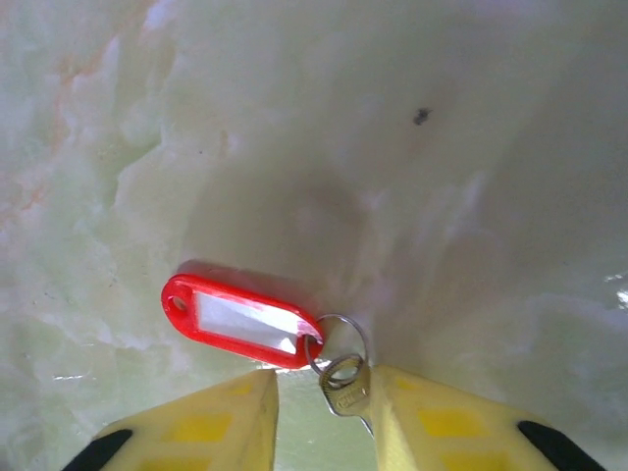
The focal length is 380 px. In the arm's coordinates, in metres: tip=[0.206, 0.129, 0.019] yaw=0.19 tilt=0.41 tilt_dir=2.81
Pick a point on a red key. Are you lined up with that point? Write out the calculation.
Red key: pixel (240, 319)
Going straight down, the gripper lands at: (335, 365)
Gap right in the image ≈ -0.028 m
Gap up in the image ≈ 0.010 m
Image right, in the arm's axes = (cos(yaw), sin(yaw)) = (cos(0.19), sin(0.19)) = (0.982, 0.189)
Image up, in the arm's axes = (-sin(yaw), cos(yaw)) = (-0.189, 0.982)
Move = gap right × image right + gap up × image up = -0.028 × (0.982, 0.189) + 0.010 × (-0.189, 0.982) = (-0.029, 0.005) m
New position = tip + move = (0.206, 0.129) + (-0.029, 0.005) = (0.177, 0.134) m
Distance to move = √((-0.029)² + 0.005²) = 0.029 m
Lined up (within 0.02 m)? 0.029 ≥ 0.02, so no
